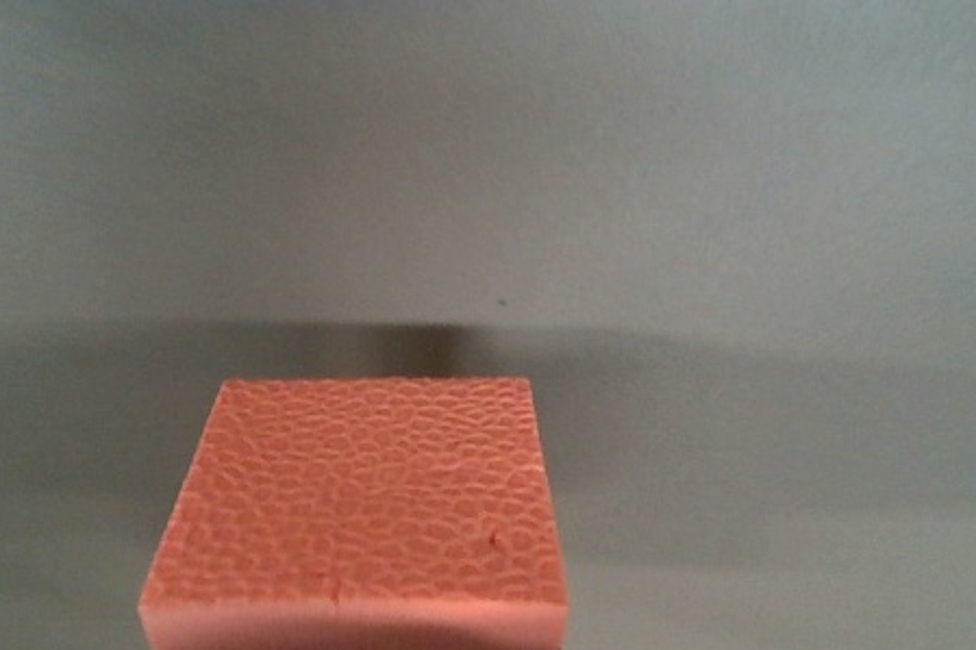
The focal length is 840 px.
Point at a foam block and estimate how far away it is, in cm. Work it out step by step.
Location: (355, 592)
Endpoints: (144, 623), (564, 623)
Size in the image = 564 - 144 = 420 px
Actual size ~ 5.8 cm
Depth = focal length * actual size / size in the image = 840 * 5.8 / 420 = 11.6 cm
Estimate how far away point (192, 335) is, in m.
0.20
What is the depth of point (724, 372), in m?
0.19
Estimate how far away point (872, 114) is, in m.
0.16
